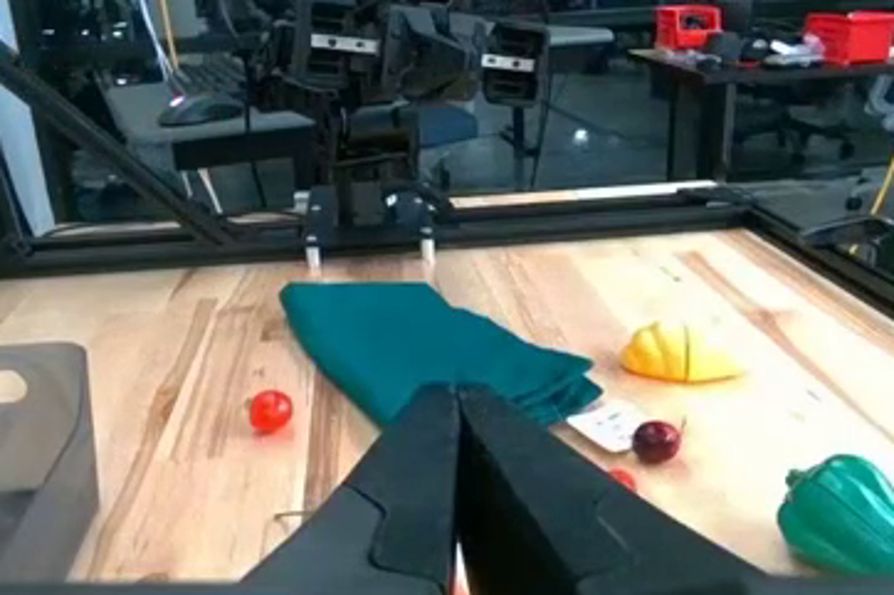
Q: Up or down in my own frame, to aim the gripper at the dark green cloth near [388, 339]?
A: Shift down.
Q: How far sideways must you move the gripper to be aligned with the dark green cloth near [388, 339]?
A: Estimate: 0.9 centimetres to the left.
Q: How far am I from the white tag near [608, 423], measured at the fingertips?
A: My estimate: 36.4 centimetres.
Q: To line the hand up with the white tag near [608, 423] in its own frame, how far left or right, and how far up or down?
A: The gripper should go 11.4 centimetres to the right and 17.9 centimetres down.
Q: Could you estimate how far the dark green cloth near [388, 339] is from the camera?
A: 55.8 centimetres, roughly.
